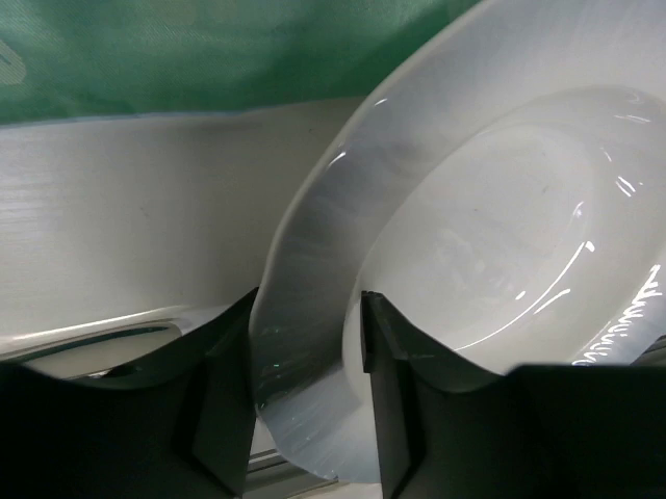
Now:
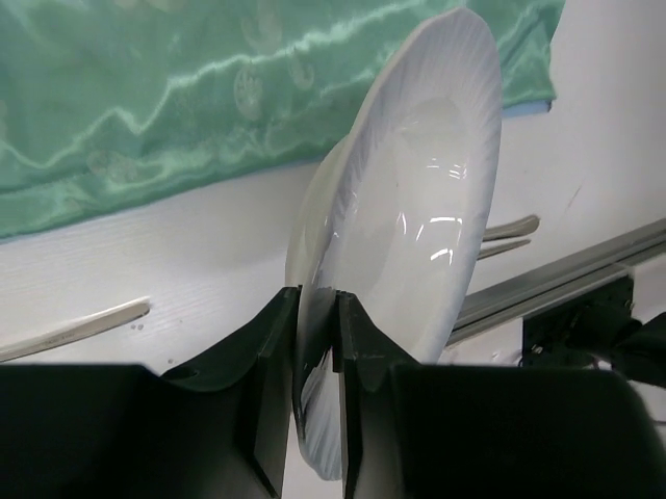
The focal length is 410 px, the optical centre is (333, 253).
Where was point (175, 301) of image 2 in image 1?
hidden
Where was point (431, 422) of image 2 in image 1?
on the gripper
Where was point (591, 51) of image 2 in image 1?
out of view
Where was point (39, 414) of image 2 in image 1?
on the gripper
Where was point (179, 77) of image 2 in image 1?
out of view
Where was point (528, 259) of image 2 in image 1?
out of view
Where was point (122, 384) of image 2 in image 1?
on the gripper
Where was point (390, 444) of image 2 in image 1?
on the gripper
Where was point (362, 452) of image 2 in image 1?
on the gripper
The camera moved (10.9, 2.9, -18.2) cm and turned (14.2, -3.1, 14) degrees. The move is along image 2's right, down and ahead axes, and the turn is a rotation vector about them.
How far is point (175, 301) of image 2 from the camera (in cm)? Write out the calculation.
In image 1: hidden, so can't triangulate
Depth ≈ 32.3 cm
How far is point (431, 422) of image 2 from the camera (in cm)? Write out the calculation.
In image 1: it moves with the camera, so can't triangulate
Depth ≈ 3.2 cm
